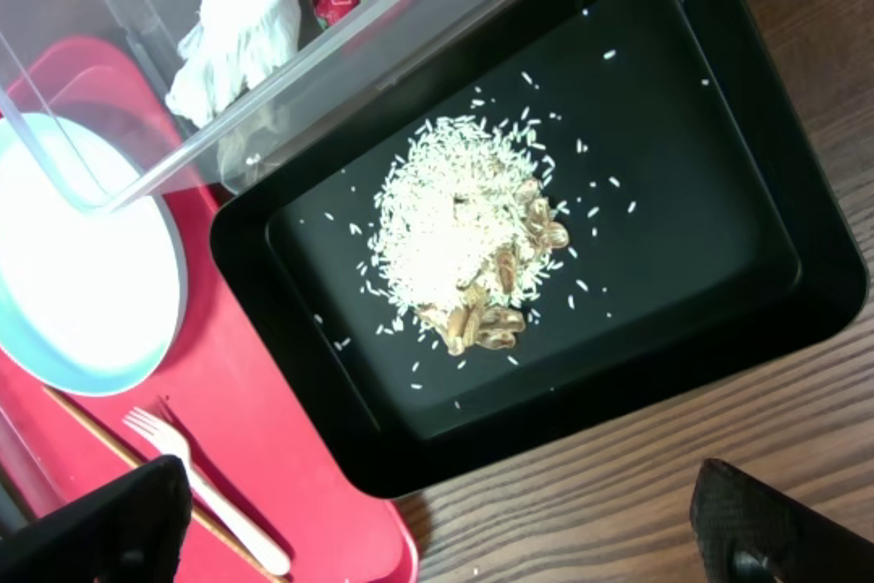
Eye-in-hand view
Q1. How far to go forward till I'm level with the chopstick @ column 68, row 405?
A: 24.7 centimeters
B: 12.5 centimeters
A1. A

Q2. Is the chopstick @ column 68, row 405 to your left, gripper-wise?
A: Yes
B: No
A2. A

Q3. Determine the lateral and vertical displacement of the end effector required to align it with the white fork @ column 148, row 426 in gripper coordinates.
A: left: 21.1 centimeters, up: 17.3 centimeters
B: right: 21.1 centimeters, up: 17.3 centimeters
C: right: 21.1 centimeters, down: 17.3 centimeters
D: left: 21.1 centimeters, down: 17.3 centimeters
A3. D

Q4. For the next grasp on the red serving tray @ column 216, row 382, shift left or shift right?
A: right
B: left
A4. B

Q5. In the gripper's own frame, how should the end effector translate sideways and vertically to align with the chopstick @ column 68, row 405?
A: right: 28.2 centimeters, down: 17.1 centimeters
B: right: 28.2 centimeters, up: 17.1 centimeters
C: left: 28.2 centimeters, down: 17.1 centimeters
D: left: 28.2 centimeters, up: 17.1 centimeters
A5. C

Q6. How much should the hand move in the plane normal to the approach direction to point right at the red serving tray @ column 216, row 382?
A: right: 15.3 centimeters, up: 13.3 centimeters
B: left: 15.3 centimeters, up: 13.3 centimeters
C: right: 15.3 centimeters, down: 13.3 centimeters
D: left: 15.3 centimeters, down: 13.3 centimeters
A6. D

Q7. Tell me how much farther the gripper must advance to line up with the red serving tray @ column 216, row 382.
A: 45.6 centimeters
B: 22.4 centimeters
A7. B

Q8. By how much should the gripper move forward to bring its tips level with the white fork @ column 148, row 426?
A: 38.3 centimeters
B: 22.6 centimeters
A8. B

